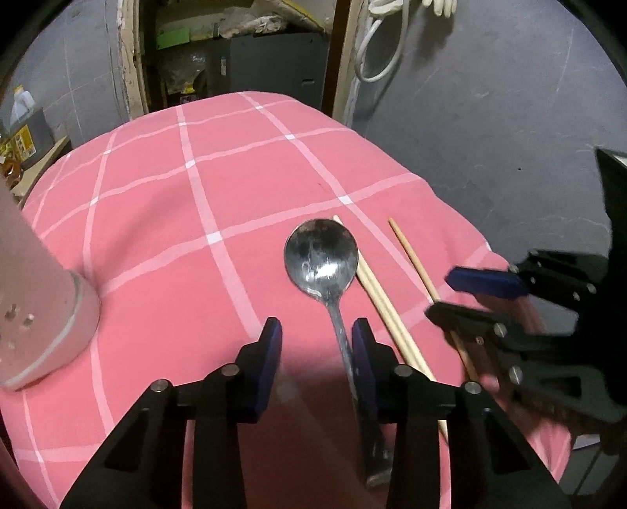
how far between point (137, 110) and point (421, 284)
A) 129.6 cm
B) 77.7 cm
B
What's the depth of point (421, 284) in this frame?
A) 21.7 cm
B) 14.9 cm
B
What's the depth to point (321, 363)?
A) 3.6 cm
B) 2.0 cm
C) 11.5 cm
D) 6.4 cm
C
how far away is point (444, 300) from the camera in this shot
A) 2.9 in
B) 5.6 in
B
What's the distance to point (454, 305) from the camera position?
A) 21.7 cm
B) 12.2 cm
B
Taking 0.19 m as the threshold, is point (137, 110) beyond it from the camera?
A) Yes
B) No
A
